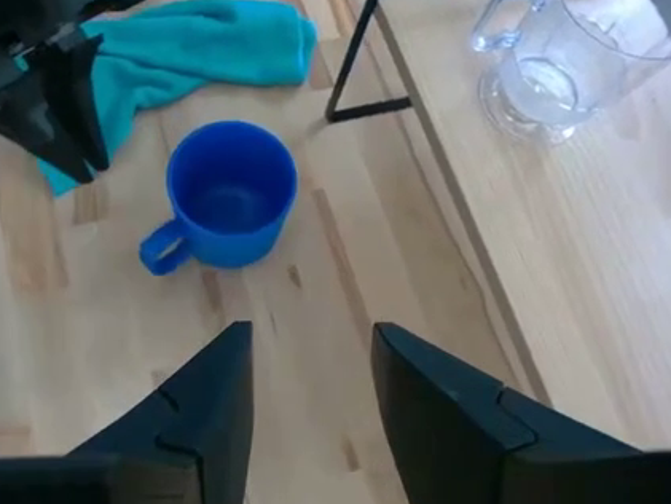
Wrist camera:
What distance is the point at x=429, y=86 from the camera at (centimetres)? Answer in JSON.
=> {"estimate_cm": 32.5}
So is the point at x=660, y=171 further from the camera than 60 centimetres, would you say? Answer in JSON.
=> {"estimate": false}
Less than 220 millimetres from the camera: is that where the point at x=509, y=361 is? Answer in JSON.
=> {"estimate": false}
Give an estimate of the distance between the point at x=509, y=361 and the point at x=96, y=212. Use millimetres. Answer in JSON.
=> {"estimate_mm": 356}
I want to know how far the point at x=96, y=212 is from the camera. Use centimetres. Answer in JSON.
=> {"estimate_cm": 40.1}
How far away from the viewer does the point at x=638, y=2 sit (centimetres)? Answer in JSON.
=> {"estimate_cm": 31.7}
